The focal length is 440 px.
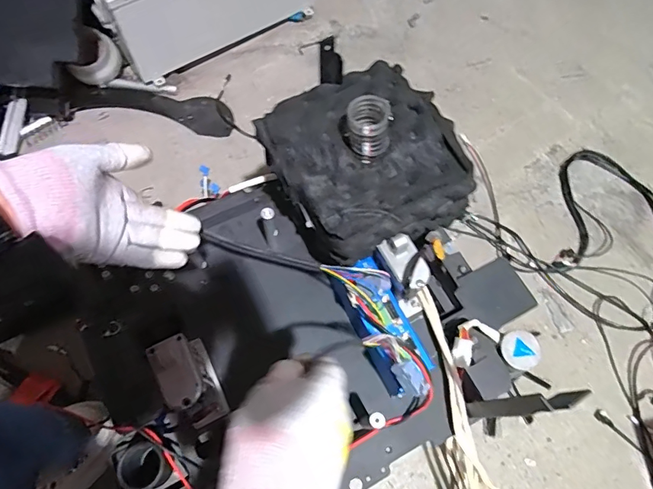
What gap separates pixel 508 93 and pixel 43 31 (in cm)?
91.4

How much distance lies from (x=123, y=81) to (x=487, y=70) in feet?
2.553

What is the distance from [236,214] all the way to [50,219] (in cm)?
33.5

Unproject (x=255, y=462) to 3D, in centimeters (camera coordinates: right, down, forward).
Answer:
(-3.6, 11.2, 22.4)

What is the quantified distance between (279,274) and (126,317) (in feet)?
0.671

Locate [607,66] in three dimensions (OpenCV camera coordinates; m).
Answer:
(0.626, -0.398, 0.980)

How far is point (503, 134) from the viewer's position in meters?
0.908

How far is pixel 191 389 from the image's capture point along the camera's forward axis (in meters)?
0.433

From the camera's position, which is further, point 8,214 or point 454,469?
point 454,469

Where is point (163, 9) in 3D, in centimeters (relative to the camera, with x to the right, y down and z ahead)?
(-29.3, -42.5, 79.3)

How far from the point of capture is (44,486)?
551 millimetres

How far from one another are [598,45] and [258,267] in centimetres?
94.8

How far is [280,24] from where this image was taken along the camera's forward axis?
990 mm

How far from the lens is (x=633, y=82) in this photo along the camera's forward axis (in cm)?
96.2

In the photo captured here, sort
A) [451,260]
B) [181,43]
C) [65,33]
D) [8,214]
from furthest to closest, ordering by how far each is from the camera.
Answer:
[181,43], [65,33], [451,260], [8,214]

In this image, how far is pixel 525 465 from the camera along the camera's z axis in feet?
2.174

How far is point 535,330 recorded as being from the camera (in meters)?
0.737

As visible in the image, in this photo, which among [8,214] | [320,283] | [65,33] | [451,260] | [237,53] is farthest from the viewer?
[237,53]

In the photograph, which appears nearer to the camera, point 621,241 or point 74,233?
point 74,233

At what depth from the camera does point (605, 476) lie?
65.6cm

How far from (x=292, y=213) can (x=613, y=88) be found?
2.637ft

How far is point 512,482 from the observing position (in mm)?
652

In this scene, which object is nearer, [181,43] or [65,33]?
[65,33]
